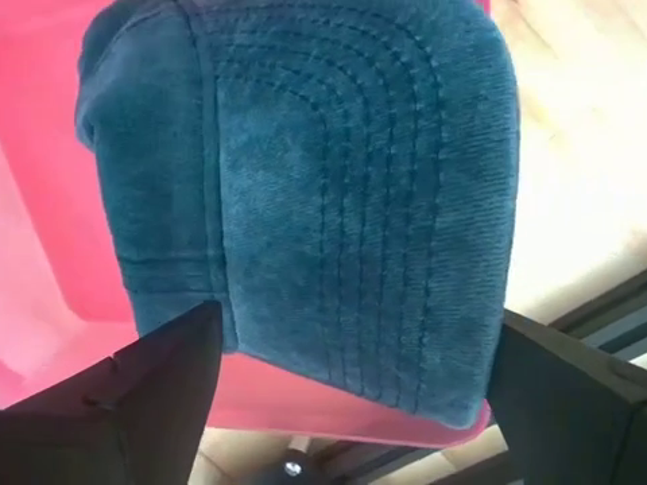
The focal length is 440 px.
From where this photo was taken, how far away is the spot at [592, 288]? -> The depth is 19.7 cm.
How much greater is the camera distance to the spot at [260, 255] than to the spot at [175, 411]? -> 2.8 cm farther.
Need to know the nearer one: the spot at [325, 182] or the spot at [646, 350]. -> Going with the spot at [325, 182].
